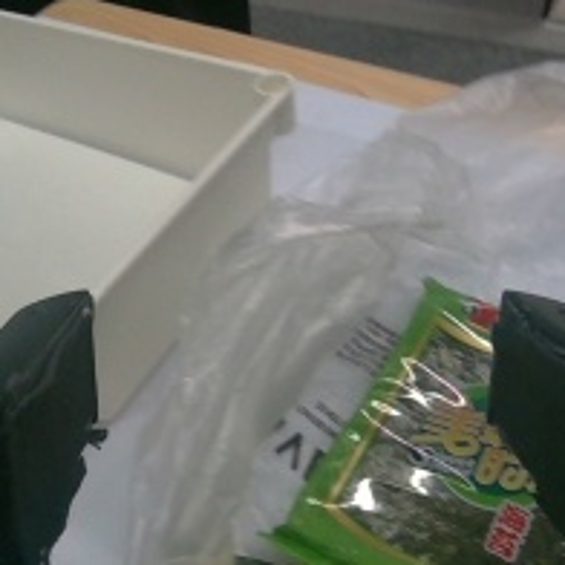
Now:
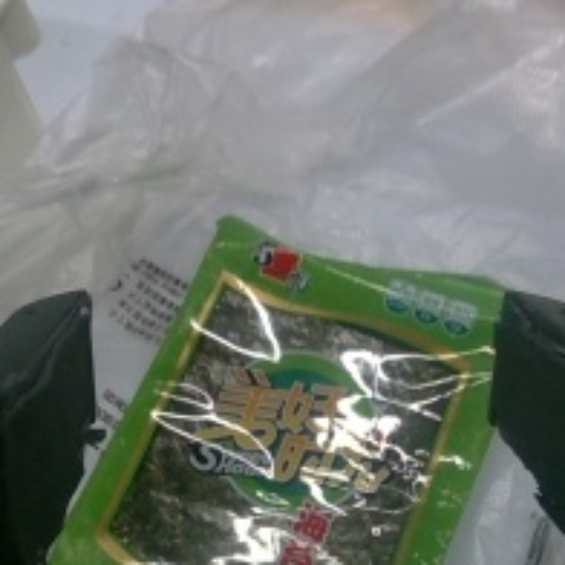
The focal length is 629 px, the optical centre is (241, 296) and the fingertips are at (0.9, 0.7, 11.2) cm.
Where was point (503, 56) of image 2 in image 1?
out of view
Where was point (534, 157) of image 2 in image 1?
out of view
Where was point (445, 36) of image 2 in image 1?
out of view
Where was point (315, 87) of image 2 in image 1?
[507, 188]
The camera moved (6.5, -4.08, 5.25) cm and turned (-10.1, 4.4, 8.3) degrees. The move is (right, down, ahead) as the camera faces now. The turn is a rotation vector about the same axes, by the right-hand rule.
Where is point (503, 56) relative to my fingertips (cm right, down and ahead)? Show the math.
In image 1: out of view, so can't triangulate
Estimated depth ≈ 19.3 cm
Right of the camera = (x - centre x) · depth / focal length = (503 - 241) · 19.3 / 629 = 8.0 cm
Down from the camera = (y - centre y) · depth / focal length = (56 - 296) · 19.3 / 629 = -7.4 cm
From the fingertips = (right, down, depth) - fingertips = (8.0, -7.4, 19.3) - (0.9, 0.7, 11.2) = (7.1, -8.1, 8.1) cm
Between the fingers? no
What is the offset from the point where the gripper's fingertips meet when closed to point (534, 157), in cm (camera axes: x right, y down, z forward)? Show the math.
In image 1: out of view, so can't triangulate
Estimated depth ≈ 19.6 cm
Right of the camera = (x - centre x) · depth / focal length = (534 - 241) · 19.6 / 629 = 9.1 cm
Down from the camera = (y - centre y) · depth / focal length = (157 - 296) · 19.6 / 629 = -4.3 cm
From the fingertips = (right, down, depth) - fingertips = (9.1, -4.3, 19.6) - (0.9, 0.7, 11.2) = (8.2, -5.0, 8.4) cm
Between the fingers? no
